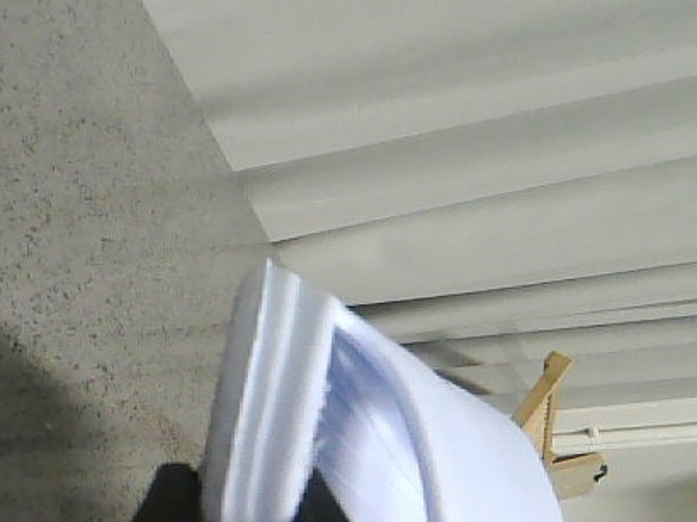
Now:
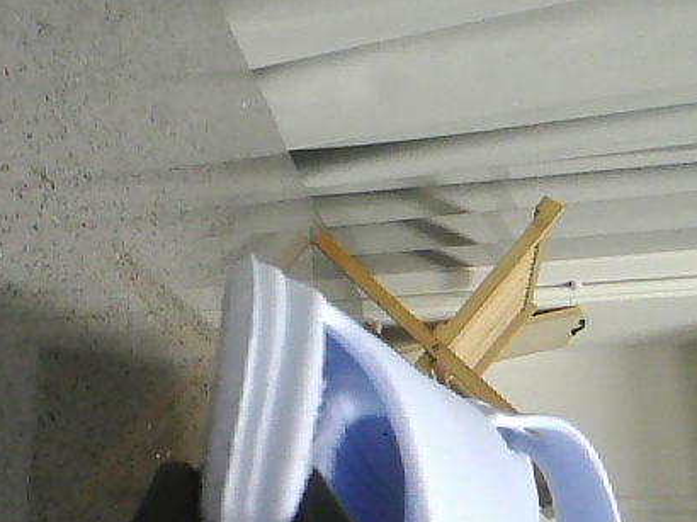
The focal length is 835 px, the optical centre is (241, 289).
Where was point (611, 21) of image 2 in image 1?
[598, 197]
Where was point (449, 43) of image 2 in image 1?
[452, 216]
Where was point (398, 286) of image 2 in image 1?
hidden
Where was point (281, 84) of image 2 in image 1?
[298, 254]
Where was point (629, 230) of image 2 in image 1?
[639, 379]
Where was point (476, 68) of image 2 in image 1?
[478, 238]
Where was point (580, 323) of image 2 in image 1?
[602, 470]
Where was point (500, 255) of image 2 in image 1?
[516, 404]
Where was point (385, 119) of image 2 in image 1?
[396, 283]
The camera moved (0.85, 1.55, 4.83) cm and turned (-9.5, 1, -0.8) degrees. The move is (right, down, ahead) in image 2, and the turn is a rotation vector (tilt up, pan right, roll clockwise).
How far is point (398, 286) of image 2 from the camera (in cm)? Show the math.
In image 1: hidden, so can't triangulate
Estimated depth ≈ 139.3 cm
